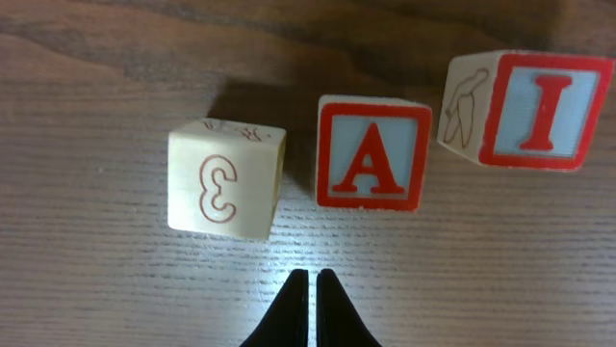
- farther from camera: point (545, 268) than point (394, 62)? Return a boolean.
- True
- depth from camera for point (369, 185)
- 8.7 cm.
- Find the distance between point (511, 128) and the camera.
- 8.3 cm.
